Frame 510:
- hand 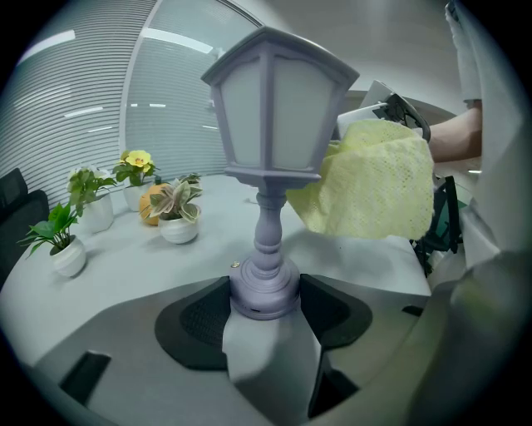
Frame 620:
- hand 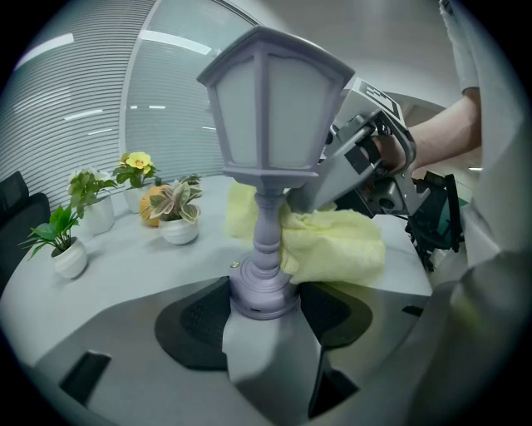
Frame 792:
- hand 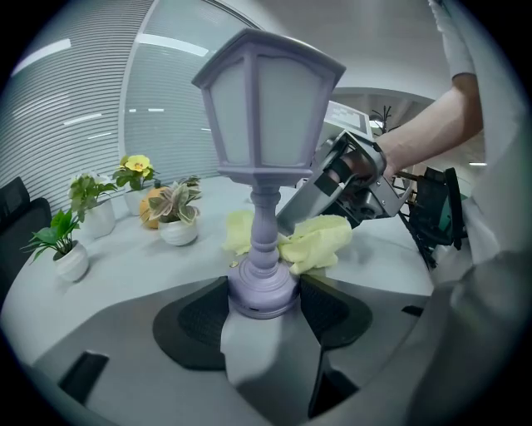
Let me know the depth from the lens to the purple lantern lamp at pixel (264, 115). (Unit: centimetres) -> 4.0 cm
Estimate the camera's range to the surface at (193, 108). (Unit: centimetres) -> 58.7 cm
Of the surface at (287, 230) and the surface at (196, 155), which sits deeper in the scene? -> The surface at (196, 155)
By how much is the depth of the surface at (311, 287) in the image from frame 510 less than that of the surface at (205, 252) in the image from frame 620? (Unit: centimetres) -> 7.9 cm
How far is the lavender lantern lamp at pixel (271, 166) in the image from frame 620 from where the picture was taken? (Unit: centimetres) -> 4.9 cm
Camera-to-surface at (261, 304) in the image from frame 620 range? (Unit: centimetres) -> 8.4 cm
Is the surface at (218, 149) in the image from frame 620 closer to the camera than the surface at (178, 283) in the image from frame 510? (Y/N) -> N
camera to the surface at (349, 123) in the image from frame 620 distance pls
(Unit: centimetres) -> 10.2 cm
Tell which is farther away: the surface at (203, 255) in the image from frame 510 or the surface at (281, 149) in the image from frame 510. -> The surface at (203, 255) in the image from frame 510
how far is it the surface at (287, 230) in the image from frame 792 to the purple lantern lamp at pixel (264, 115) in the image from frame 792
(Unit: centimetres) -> 9.7 cm
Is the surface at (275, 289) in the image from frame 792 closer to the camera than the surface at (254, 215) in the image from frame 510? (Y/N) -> Y
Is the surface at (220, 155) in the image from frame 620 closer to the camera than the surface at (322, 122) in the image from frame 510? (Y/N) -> N
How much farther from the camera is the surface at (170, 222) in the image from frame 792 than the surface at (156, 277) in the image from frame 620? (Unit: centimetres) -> 3.7 cm
